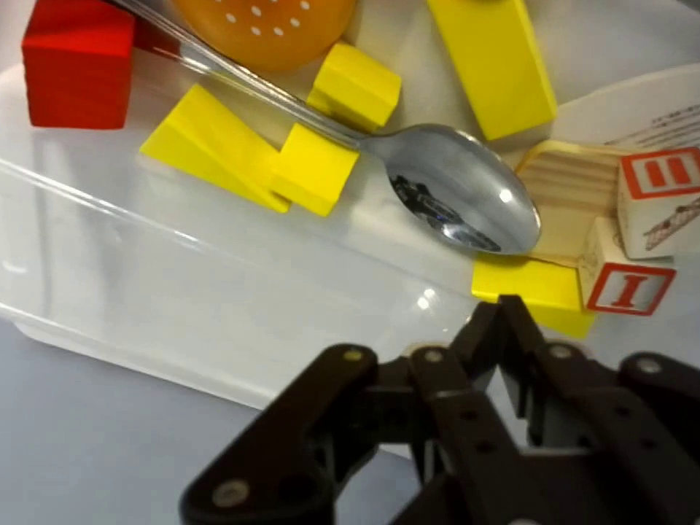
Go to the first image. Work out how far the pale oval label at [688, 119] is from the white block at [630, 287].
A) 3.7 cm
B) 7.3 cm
B)
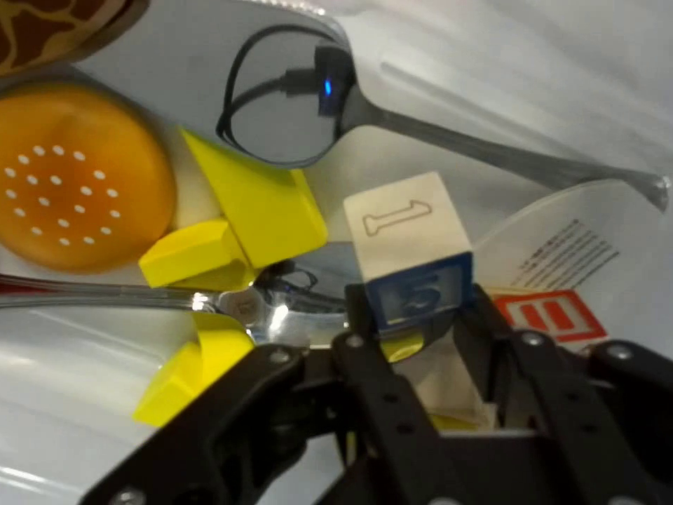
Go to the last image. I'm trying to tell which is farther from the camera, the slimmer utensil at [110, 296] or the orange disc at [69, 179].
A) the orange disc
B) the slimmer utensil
B)
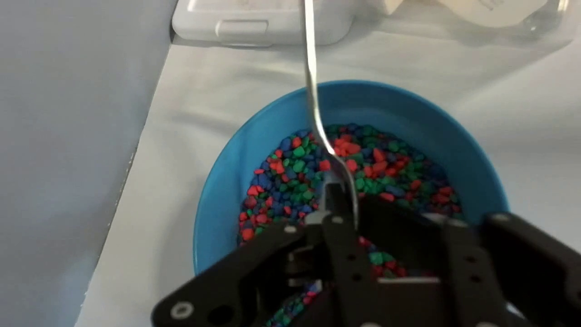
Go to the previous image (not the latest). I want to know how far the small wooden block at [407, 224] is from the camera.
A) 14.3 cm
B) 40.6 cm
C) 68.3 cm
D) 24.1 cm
A)
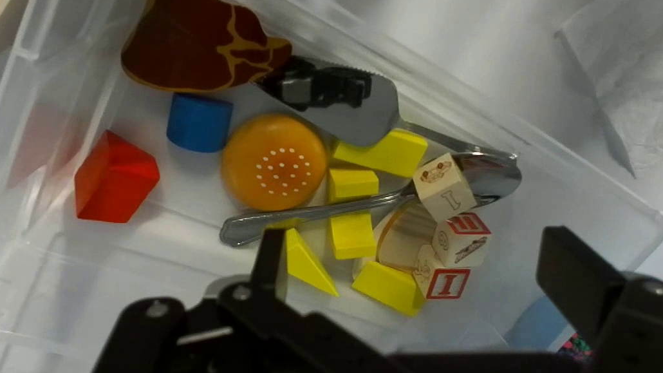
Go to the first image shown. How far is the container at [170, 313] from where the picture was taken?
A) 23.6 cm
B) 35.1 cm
B)
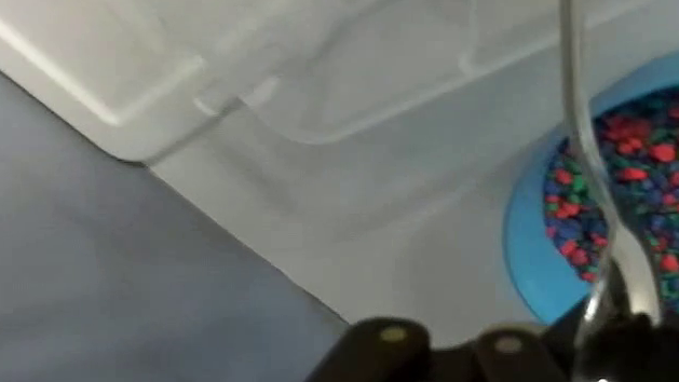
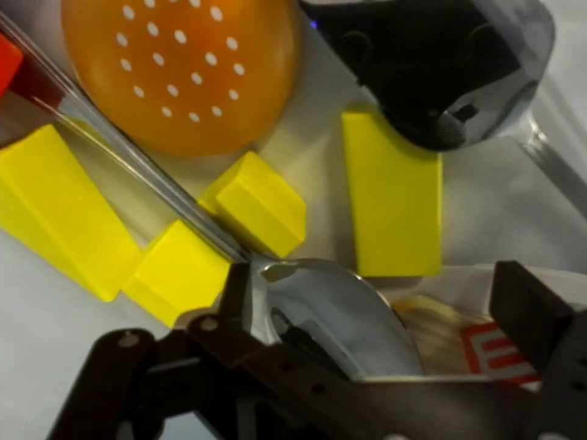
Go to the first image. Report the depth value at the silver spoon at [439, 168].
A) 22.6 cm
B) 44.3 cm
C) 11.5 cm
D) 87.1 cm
A)
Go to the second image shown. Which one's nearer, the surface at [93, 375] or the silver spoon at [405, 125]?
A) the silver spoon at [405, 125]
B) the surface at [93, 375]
A)
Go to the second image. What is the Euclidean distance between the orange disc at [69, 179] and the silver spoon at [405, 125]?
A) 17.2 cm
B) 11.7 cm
B)
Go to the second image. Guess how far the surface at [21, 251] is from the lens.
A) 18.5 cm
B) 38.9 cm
A)
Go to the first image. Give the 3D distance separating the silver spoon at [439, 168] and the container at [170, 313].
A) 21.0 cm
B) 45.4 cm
A)
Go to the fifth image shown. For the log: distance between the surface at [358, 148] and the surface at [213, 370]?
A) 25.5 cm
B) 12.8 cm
B)
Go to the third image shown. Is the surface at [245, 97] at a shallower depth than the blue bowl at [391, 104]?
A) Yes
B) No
B)
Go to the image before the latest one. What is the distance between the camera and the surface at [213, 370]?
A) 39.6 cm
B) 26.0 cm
A)
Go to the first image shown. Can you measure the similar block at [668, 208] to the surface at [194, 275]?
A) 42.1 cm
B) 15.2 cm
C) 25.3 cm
C)
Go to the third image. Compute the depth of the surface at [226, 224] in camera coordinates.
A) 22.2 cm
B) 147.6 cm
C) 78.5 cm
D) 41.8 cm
A)
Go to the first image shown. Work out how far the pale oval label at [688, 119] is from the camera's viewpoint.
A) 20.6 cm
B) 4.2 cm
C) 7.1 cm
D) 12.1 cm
A)
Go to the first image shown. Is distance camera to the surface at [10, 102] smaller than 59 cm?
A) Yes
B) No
A)
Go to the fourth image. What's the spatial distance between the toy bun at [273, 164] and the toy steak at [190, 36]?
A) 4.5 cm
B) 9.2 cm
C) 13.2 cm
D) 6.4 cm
B)
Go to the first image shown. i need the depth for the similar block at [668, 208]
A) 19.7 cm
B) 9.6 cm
A)
